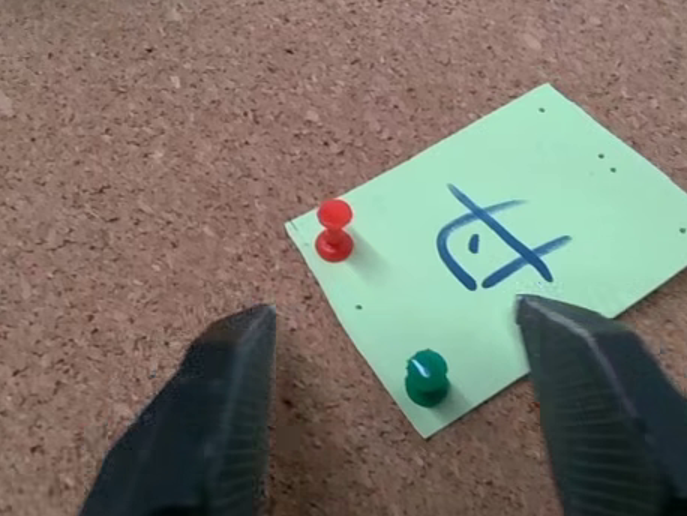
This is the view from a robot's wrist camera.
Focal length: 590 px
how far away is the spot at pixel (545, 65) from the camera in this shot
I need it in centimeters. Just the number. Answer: 15.2
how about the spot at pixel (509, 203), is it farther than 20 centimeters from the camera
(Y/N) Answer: N
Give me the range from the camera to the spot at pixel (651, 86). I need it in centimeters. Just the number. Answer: 15.0
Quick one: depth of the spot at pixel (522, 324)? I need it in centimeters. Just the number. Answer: 11.1
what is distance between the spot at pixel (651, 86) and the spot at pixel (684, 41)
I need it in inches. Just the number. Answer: 0.9
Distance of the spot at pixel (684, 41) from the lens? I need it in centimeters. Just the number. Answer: 15.9
